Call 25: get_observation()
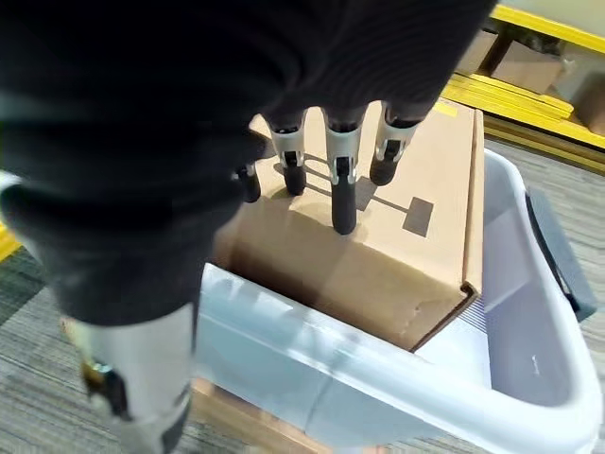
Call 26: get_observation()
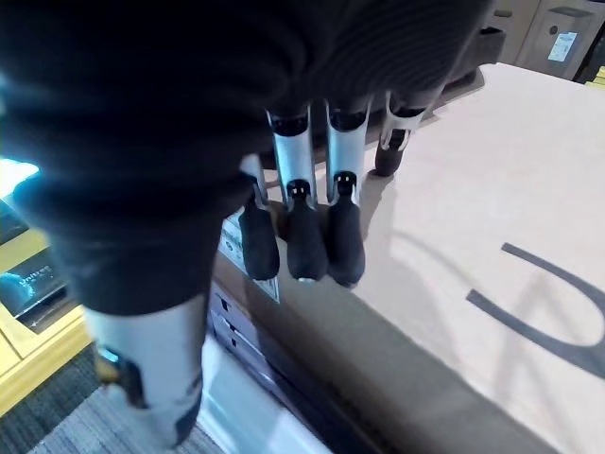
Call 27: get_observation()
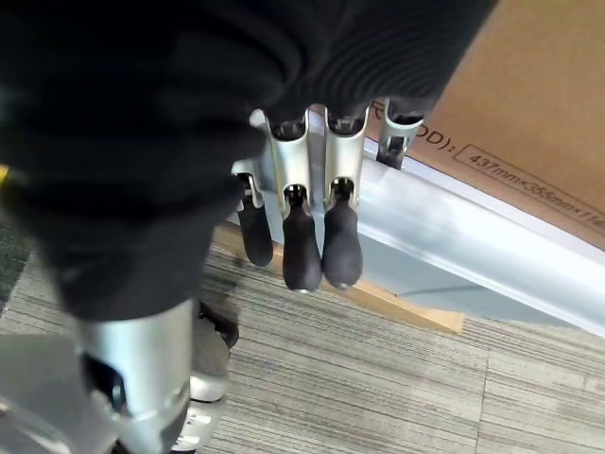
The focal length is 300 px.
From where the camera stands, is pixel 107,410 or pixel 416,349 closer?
pixel 107,410
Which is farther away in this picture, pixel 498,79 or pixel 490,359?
pixel 490,359
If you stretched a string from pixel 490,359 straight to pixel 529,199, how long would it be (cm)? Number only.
58.8
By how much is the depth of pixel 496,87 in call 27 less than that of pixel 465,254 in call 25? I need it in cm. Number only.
5.7
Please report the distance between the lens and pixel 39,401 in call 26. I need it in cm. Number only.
60.6
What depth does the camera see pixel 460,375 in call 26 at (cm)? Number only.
9.8
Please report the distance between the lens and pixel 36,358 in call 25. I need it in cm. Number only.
52.1
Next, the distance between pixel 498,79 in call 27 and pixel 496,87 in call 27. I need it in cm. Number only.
0.4
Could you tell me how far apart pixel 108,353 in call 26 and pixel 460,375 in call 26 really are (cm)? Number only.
10.3
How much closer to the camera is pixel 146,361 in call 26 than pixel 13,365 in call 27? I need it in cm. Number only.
10.0
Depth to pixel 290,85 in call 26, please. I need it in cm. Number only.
6.8
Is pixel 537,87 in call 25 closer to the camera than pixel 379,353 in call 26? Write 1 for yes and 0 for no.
0
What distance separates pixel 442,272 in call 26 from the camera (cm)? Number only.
12.0
